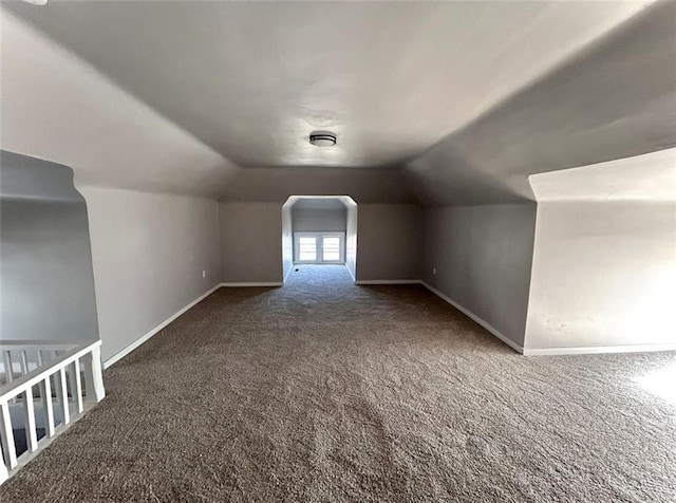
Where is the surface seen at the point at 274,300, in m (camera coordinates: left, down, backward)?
(1.00, 0.77, -5.00)

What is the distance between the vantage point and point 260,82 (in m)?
1.69

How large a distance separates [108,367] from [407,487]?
2690mm

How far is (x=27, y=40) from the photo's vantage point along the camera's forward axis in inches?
48.3

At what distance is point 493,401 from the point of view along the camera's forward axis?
2.42 meters

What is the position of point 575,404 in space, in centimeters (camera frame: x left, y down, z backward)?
(-177, 114, -238)

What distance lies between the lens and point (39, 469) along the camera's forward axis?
175cm

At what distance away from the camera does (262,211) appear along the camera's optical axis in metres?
5.77

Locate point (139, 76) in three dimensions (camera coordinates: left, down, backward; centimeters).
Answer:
(99, -88, -160)

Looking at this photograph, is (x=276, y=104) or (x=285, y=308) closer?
(x=276, y=104)

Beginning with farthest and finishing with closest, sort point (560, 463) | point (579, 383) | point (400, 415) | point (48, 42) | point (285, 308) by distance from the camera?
point (285, 308)
point (579, 383)
point (400, 415)
point (560, 463)
point (48, 42)

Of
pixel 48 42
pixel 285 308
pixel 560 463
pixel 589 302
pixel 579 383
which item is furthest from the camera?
pixel 285 308

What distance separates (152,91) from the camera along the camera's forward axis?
1.80 meters

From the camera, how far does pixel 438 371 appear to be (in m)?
2.86

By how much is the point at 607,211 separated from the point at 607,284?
0.72 metres

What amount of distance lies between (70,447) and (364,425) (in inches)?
70.8

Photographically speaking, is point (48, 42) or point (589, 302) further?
point (589, 302)

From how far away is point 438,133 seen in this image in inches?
106

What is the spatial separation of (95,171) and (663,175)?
450 centimetres

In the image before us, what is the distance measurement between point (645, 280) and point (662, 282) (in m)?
0.20

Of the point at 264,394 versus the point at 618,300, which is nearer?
the point at 264,394

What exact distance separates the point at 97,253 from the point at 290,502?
2508mm

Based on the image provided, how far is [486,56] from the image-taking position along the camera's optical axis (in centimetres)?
137
